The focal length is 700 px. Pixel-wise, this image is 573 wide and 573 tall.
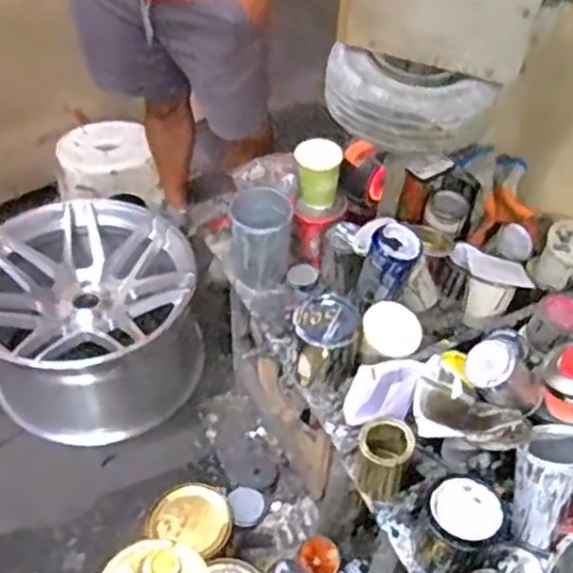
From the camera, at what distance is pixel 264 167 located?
1.263m

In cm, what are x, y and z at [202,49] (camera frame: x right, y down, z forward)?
(-18.2, -52.1, 159.9)

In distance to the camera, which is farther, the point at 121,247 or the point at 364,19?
the point at 121,247

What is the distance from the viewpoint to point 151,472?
166.3 centimetres

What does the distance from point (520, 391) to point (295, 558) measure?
0.795 meters

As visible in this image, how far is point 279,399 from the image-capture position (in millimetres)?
1384

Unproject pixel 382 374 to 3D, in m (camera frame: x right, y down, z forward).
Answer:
(0.142, 0.131, 1.008)

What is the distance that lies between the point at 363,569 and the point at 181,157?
1.224m

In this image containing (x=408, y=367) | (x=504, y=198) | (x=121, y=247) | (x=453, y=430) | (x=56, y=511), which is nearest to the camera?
(x=453, y=430)

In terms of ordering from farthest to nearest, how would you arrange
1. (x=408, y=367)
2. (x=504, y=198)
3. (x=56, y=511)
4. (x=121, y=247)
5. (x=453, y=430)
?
1. (x=121, y=247)
2. (x=56, y=511)
3. (x=504, y=198)
4. (x=408, y=367)
5. (x=453, y=430)

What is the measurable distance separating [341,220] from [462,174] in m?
0.253

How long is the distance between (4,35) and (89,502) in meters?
1.264

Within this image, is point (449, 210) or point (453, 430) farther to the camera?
point (449, 210)

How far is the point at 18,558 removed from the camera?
147.7cm

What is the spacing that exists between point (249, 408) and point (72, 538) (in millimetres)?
507

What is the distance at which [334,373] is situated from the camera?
107.9cm

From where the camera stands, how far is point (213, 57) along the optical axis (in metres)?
1.613

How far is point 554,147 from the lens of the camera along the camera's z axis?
1.199 metres

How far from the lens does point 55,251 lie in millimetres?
1802

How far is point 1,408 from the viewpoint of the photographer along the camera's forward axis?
1.744 metres

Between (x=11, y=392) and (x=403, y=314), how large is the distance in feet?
3.650

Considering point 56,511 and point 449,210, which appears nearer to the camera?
point 449,210

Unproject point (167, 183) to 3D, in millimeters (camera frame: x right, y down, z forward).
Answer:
(-345, -295, 2081)
